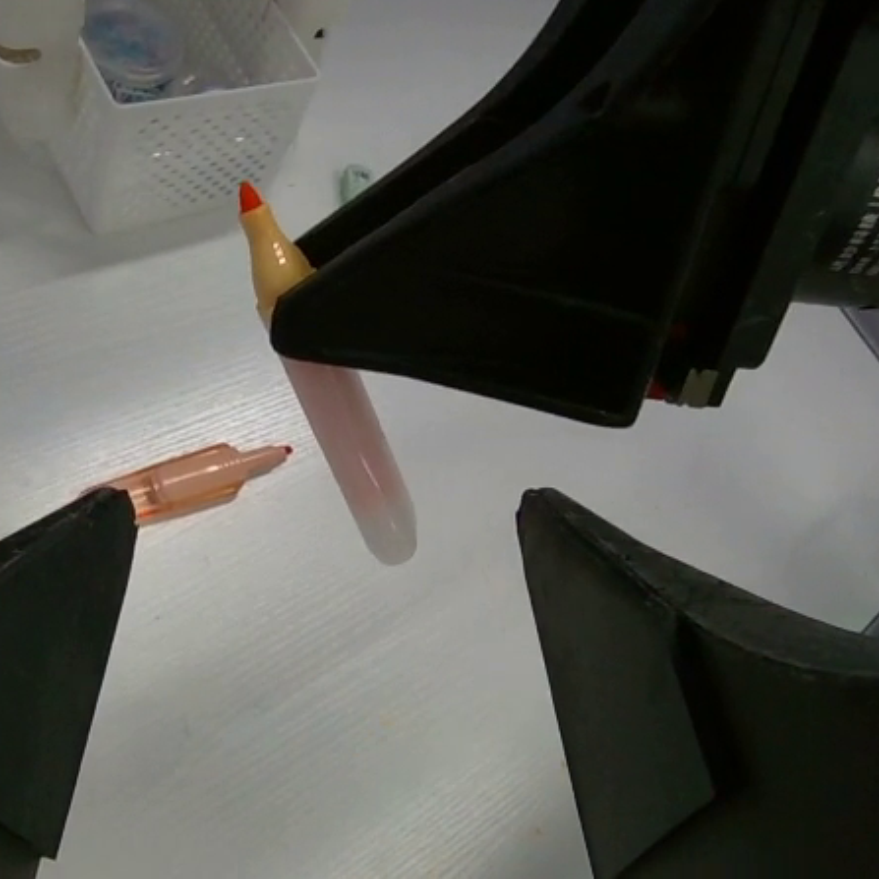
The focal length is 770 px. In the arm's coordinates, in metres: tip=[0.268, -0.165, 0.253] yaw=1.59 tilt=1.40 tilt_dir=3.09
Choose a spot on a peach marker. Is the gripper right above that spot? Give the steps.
Peach marker: pixel (197, 480)
Where the gripper would land: (151, 692)
Gap right in the image ≈ 0.009 m
Gap up in the image ≈ 0.099 m
Image right, in the arm's axes = (cos(yaw), sin(yaw)) = (cos(1.59), sin(1.59)) = (-0.019, 1.000)
Image up, in the arm's axes = (-sin(yaw), cos(yaw)) = (-1.000, -0.019)
Move = gap right × image right + gap up × image up = 0.009 × (-0.019, 1.000) + 0.099 × (-1.000, -0.019) = (-0.099, 0.007) m
Target = tip + move = (0.268, -0.165) + (-0.099, 0.007) = (0.169, -0.158) m
Distance to move = √((-0.099)² + 0.007²) = 0.099 m
Lined up (within 0.02 m)? 0.099 ≥ 0.02, so no
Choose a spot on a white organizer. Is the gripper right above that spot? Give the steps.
White organizer: pixel (140, 162)
Where the gripper would land: (151, 692)
Gap right in the image ≈ -0.043 m
Gap up in the image ≈ 0.245 m
Image right, in the arm's axes = (cos(yaw), sin(yaw)) = (cos(1.59), sin(1.59)) = (-0.019, 1.000)
Image up, in the arm's axes = (-sin(yaw), cos(yaw)) = (-1.000, -0.019)
Move = gap right × image right + gap up × image up = -0.043 × (-0.019, 1.000) + 0.245 × (-1.000, -0.019) = (-0.244, -0.048) m
Target = tip + move = (0.268, -0.165) + (-0.244, -0.048) = (0.024, -0.213) m
Distance to move = √((-0.244)² + (-0.048)²) = 0.249 m
Lined up (within 0.02 m)? 0.249 ≥ 0.02, so no
